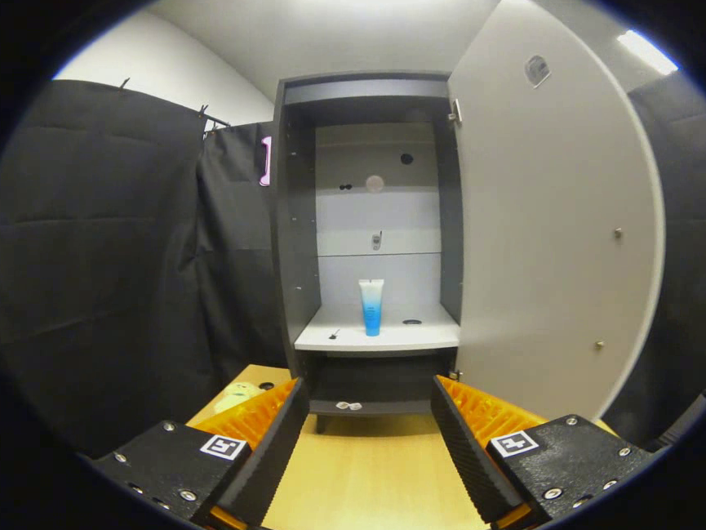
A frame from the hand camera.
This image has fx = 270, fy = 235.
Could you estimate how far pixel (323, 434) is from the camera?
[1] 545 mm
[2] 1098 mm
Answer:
[1]
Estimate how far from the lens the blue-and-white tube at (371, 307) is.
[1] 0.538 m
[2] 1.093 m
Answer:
[1]
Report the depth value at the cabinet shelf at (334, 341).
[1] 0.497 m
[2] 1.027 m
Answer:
[1]
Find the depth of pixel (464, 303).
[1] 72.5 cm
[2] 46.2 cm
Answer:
[2]
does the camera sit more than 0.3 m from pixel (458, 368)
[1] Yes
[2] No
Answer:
[1]
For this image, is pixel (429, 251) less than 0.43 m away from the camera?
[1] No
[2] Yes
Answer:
[1]
